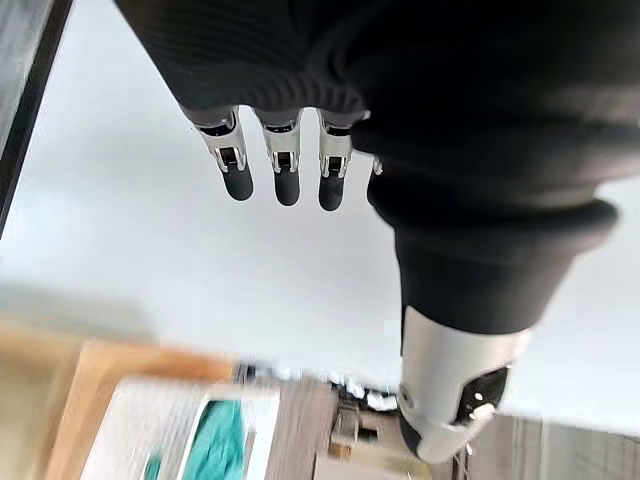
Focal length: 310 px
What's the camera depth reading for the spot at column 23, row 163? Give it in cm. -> 49.7 centimeters
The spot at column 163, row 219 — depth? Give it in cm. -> 44.4 centimeters
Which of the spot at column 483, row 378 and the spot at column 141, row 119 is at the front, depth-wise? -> the spot at column 483, row 378
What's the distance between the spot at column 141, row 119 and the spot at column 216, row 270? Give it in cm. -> 26.6 centimeters
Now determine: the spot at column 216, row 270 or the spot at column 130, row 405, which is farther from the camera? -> the spot at column 216, row 270
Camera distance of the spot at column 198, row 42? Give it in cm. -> 6.4 centimeters
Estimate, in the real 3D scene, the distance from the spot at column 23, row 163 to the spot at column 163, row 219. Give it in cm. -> 27.6 centimeters
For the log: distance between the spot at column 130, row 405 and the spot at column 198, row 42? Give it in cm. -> 38.0 centimeters
